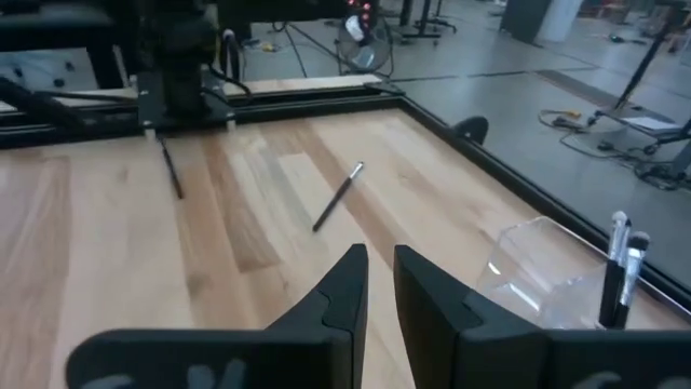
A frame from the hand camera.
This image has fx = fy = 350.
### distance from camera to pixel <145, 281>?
That's 291 mm.

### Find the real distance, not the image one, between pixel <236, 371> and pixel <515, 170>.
I'd say 498 mm.

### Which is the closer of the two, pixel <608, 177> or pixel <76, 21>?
That would be pixel <76, 21>.

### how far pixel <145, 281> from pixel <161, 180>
Close to 149 mm.

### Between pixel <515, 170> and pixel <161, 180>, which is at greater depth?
Probably pixel <515, 170>.

